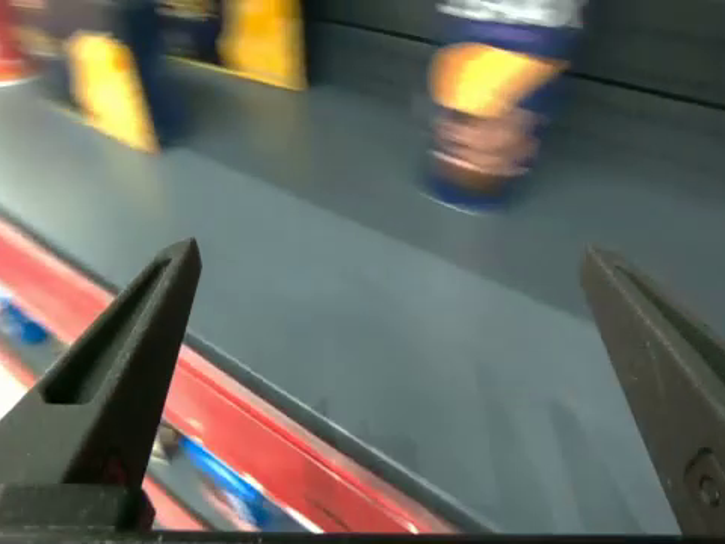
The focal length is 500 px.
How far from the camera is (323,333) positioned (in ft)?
0.87

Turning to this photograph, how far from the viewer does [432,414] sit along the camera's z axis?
0.23 metres

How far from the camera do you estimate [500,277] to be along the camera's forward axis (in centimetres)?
29.3

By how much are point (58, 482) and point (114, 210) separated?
314 mm

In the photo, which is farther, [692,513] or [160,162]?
[160,162]

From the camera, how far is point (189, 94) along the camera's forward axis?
0.46 metres

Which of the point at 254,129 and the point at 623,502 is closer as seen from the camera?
the point at 623,502

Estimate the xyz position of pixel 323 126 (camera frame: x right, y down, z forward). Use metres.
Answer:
(-0.031, -0.121, 0.417)

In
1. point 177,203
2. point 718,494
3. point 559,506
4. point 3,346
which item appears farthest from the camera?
point 3,346

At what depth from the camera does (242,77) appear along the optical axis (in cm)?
49.0

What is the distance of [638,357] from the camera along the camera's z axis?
0.10m

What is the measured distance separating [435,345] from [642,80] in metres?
0.26

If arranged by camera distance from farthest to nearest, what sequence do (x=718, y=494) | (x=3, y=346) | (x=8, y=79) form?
1. (x=3, y=346)
2. (x=8, y=79)
3. (x=718, y=494)

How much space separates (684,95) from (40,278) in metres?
0.45

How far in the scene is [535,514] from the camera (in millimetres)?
200

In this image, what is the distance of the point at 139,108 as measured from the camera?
37.3 cm

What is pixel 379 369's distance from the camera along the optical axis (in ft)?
0.82

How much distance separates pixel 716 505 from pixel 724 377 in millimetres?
21

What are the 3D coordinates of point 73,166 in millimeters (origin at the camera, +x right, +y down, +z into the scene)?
(-219, -80, 381)

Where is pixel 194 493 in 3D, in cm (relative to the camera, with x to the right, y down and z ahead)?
(-20.3, 26.8, 60.8)

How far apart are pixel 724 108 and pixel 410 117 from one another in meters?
0.22

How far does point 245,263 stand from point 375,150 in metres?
0.15

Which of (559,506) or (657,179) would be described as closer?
(559,506)
